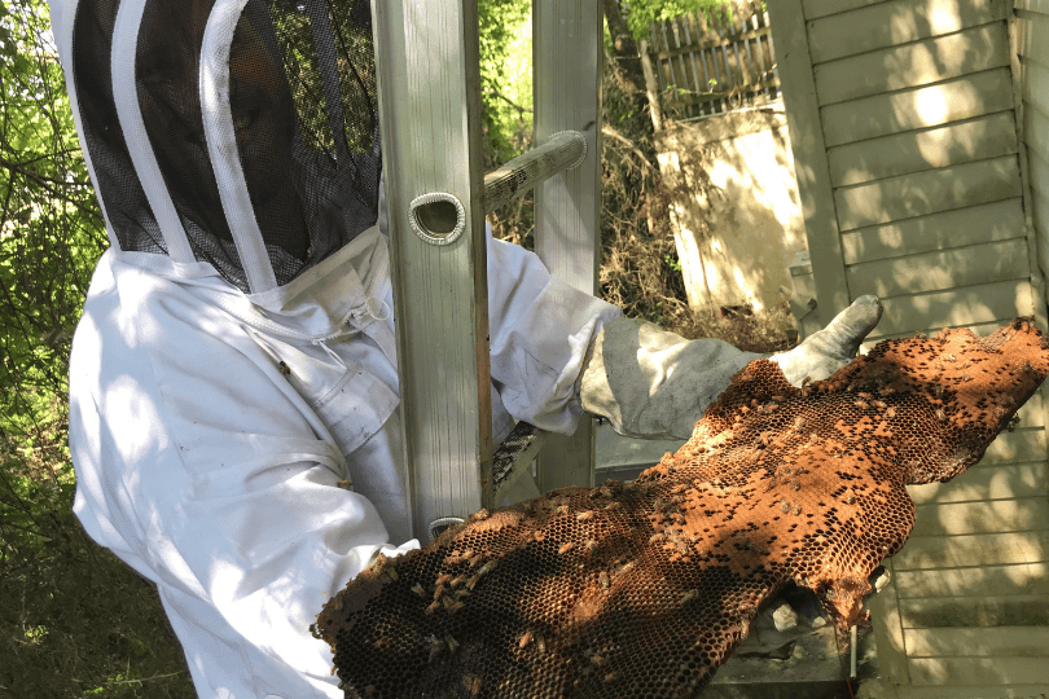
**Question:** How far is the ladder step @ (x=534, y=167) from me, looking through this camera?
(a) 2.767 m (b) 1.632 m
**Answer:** (b)

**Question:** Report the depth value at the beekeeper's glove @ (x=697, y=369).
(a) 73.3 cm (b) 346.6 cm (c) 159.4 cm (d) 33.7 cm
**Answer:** (c)

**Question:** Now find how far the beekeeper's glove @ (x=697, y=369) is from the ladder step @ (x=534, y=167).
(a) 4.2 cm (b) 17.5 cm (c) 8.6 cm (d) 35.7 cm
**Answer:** (d)

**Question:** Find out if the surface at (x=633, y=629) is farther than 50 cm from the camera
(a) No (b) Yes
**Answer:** (b)

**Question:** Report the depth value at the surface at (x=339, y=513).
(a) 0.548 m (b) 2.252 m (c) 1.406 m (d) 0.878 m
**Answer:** (c)

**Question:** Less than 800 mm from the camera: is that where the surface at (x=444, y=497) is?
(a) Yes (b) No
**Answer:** (b)

